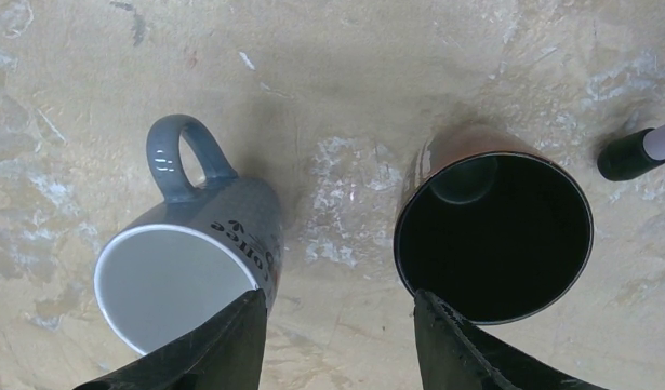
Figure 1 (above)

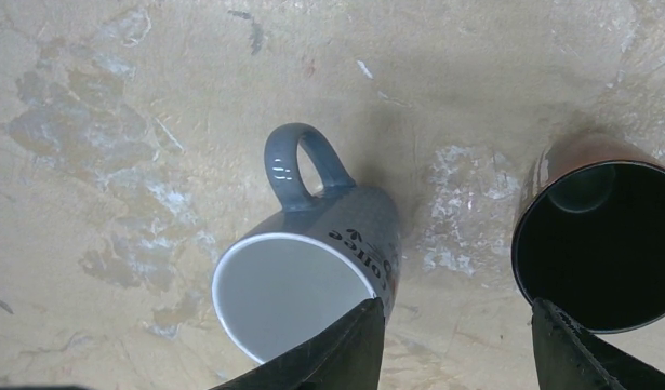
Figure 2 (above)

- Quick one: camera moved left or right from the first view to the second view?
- Left.
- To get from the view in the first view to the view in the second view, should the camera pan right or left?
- Left.
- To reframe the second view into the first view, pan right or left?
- Right.
